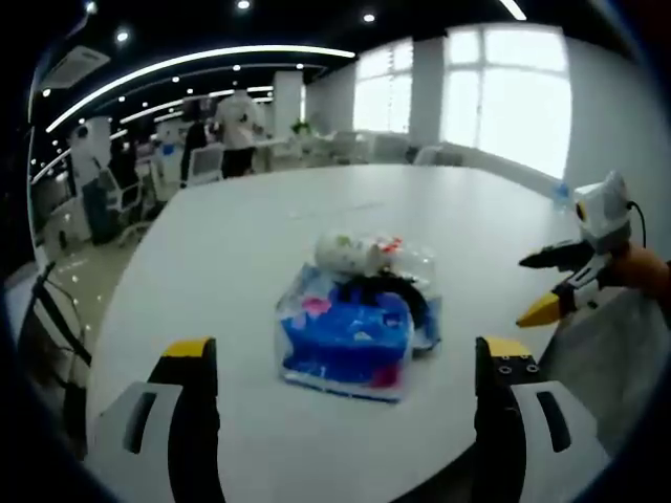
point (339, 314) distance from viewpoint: 24.4 cm
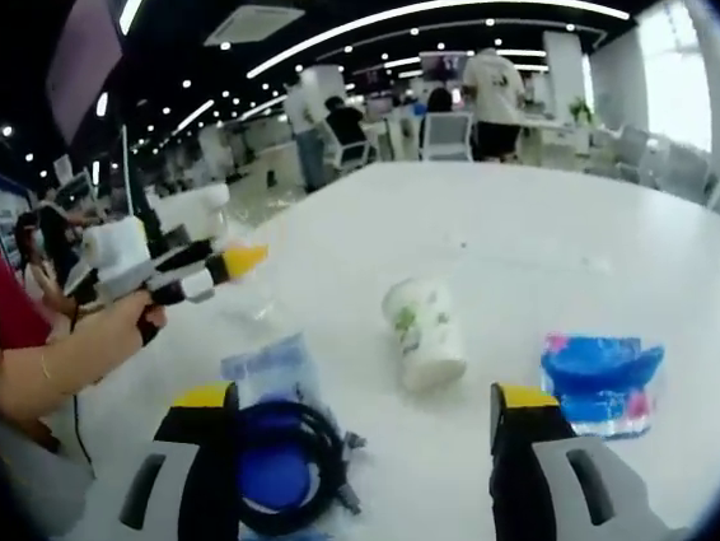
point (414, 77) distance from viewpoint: 471.4 cm
